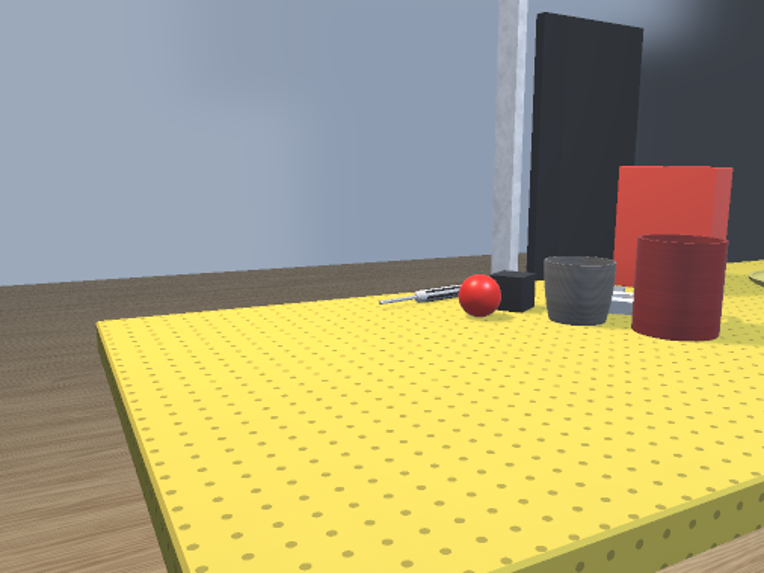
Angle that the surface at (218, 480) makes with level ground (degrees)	0
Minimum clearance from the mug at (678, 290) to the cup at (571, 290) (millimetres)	19
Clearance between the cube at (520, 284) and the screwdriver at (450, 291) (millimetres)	51
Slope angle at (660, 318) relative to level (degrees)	90
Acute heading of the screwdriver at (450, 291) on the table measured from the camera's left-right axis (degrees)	37
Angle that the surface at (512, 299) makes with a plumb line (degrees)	0
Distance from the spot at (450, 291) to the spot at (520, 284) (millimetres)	98
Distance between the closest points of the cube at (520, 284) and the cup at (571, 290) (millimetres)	24
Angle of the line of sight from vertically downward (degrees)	80
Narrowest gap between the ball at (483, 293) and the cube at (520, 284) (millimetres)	17
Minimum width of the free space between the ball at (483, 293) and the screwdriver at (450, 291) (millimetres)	61
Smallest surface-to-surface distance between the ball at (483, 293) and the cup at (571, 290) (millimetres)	44
